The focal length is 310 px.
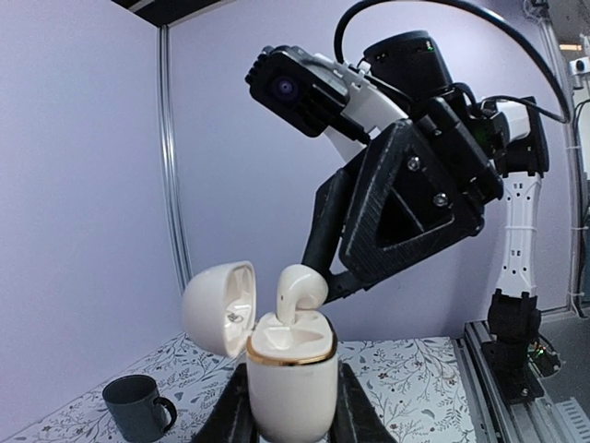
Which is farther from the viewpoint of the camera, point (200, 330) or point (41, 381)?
point (41, 381)

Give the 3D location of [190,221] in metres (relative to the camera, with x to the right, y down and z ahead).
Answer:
(-0.283, 0.012, 0.844)

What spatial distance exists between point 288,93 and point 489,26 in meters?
0.71

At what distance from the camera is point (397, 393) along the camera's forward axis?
1.465ft

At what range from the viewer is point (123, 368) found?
23.73 inches

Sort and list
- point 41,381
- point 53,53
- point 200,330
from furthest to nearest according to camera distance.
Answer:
1. point 53,53
2. point 41,381
3. point 200,330

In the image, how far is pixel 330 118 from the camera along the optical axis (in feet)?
0.53

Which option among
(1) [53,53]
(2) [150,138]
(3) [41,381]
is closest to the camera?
(3) [41,381]

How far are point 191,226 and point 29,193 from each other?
0.46 metres

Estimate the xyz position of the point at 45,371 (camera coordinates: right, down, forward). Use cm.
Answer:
(-46.7, 29.1, 41.9)

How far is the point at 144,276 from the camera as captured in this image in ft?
2.38

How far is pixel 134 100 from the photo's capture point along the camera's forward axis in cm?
72.2

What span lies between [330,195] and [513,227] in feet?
1.33

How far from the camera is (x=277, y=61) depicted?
149 mm

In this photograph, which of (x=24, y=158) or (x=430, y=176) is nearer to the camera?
(x=430, y=176)

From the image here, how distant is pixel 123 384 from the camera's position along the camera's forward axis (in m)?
0.41

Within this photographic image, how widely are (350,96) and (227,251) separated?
69.5 cm

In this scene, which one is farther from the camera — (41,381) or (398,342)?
(398,342)

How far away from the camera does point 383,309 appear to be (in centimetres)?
70.3

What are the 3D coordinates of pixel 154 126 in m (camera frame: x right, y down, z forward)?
(-0.386, -0.254, 0.801)

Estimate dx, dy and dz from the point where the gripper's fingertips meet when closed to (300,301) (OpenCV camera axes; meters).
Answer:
(0.002, -0.025, 0.004)

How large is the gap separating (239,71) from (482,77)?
0.60 m

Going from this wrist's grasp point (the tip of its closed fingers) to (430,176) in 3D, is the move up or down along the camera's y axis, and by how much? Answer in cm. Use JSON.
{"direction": "up", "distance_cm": 7.1}

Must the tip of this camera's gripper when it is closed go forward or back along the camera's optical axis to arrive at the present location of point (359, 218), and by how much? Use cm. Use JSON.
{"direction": "forward", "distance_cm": 1.8}

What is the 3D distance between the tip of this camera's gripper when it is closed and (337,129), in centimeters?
13.3

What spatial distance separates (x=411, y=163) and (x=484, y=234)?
0.61 meters

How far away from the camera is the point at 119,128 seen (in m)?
0.68
